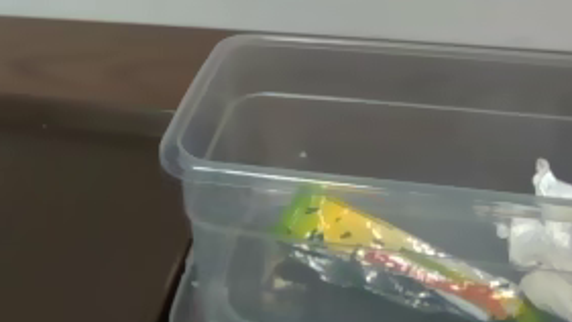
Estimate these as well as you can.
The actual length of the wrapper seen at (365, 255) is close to 10.3cm.
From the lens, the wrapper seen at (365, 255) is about 28.4cm away.
